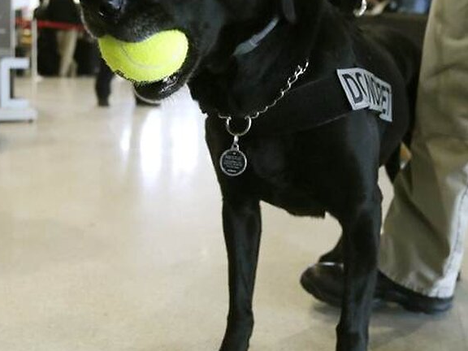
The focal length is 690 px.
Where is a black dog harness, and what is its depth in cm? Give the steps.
Position in the image: (303, 105)
Edge pixels: (226, 129), (386, 81)
Span in the image = √((386 − 226)² + (129 − 81)²) = 167 px
True span ≈ 16.2 cm
Depth = focal length × true span / span in the image = 690 × 16.2 / 167 = 66.9 cm
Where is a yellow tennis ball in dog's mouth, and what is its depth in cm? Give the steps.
Position in the image: (146, 55)
Edge pixels: (103, 58), (185, 53)
Span in the image = √((185 − 103)² + (58 − 53)²) = 82 px
True span ≈ 6.9 cm
Depth = focal length × true span / span in the image = 690 × 6.9 / 82 = 58.1 cm
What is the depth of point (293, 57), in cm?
68.1
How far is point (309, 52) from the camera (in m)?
0.687
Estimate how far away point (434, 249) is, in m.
0.886
